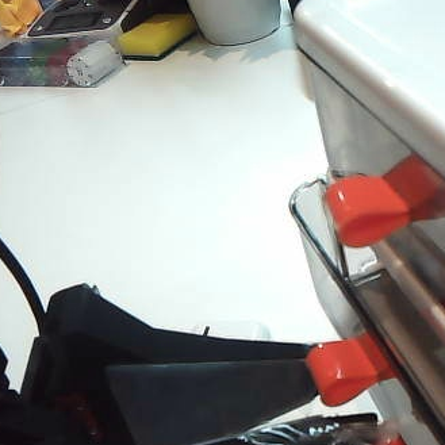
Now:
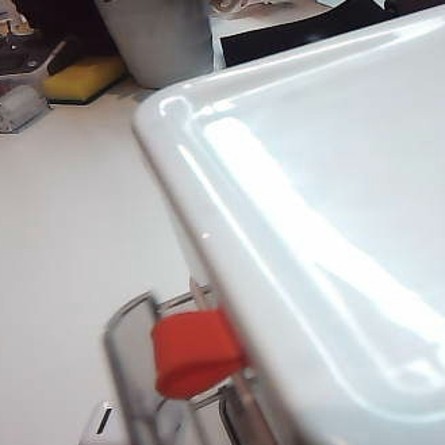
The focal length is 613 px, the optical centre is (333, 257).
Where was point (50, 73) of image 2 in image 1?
[124, 30]
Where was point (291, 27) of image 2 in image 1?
out of view
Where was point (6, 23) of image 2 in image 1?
out of view
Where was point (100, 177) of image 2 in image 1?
[177, 127]
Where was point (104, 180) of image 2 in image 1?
[181, 130]
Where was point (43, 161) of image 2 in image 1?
[122, 113]
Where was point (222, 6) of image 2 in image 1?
out of view
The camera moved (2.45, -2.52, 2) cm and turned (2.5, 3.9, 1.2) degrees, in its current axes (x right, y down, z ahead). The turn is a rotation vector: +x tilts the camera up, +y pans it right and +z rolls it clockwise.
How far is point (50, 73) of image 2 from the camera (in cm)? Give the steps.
Match in image 1: (124, 30)
Lens distortion: small
Corrected for the turn = (124, 30) rotated by (-2.5, -3.9, -1.2) degrees = (75, 59)
Disparity in x = 75 − 50 = 25 px
Pixels from centre = 75 − 333 = -258 px
Depth = (focal length × move right − pixels from centre × move ahead) ÷ disparity = (613 × 2.45 − (-258) × 2) ÷ 25 = (1501.85 − (-516)) ÷ 25 = 2017.85 ÷ 25 = 80.7 cm
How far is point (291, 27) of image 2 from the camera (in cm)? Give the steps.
Match in image 1: out of view, so can't triangulate
Depth ≈ 84.8 cm
